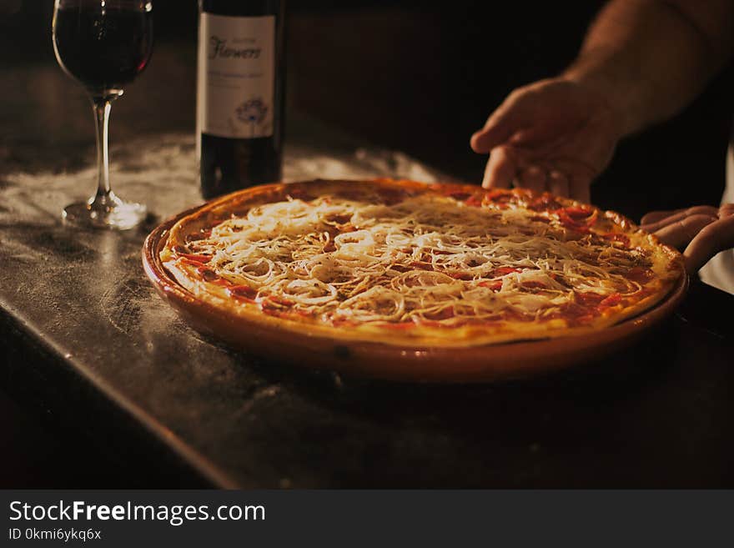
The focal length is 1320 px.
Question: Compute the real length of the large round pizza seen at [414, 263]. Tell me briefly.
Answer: It comes to about 38.5 cm.

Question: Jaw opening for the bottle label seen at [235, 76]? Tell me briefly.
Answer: Probably around 6.7 cm.

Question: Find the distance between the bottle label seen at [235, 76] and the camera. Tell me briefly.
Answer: Somewhere near 116.7 cm.

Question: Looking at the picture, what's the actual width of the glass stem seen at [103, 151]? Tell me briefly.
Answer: The glass stem seen at [103, 151]: about 1.0 cm.

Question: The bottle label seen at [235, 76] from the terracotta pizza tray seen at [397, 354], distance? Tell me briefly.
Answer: Best guess: 42.3 cm.

